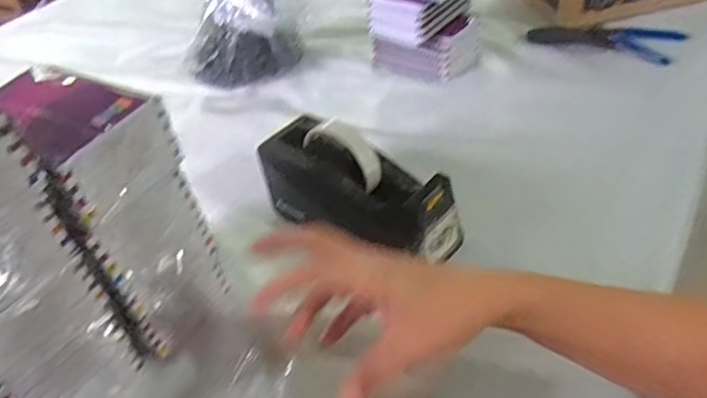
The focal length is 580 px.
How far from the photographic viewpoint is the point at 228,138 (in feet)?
2.50

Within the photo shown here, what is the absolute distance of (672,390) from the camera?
338mm

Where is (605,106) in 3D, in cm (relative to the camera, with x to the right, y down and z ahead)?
(33.4, -12.2, 76.1)

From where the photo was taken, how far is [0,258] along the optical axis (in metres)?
0.33

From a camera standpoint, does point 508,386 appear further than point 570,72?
No

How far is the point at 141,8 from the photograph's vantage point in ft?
3.92

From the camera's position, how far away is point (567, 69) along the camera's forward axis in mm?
775

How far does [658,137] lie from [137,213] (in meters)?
0.64

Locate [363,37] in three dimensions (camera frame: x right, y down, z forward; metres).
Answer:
(0.016, -0.241, 0.858)

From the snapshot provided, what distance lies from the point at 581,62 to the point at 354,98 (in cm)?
30.8

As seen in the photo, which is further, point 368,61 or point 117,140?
point 368,61

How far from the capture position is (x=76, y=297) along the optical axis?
39.0 centimetres

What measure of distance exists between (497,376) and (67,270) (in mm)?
333

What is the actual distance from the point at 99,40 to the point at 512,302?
1003 mm

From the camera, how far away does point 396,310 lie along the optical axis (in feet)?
1.08

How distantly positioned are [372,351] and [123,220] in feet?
0.68

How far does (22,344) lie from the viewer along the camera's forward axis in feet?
1.21

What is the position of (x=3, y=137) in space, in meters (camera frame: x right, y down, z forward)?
(-0.185, -0.032, 0.305)

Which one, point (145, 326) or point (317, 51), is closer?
point (145, 326)

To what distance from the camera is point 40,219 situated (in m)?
0.35

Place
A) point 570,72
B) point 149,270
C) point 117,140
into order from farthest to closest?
point 570,72 > point 149,270 > point 117,140

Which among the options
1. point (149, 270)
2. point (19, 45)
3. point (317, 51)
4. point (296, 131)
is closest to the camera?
point (149, 270)

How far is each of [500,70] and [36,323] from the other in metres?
0.64
